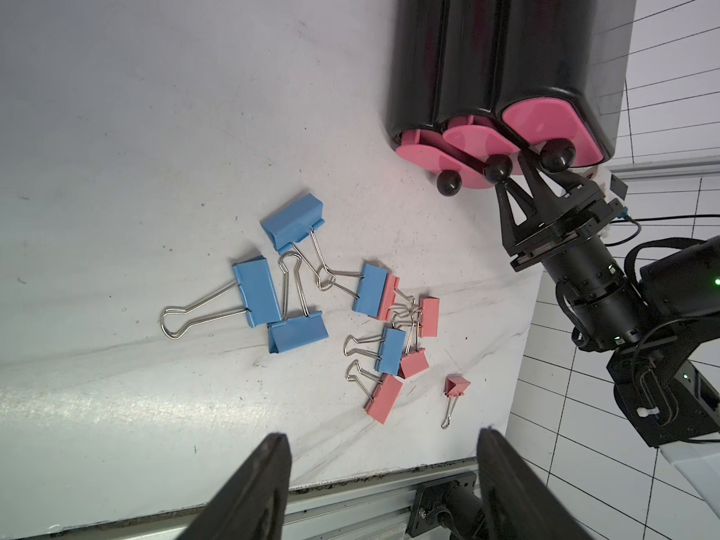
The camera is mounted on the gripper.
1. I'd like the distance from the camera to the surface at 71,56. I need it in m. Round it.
It's about 0.17 m away.
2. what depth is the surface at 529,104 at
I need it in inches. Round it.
It's about 9 in away.
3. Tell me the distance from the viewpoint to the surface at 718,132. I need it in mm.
Looks like 577 mm.
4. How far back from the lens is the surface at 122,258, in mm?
Estimated at 196 mm.
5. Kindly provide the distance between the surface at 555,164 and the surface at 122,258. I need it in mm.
It comes to 339 mm.
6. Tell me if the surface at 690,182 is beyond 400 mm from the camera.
yes
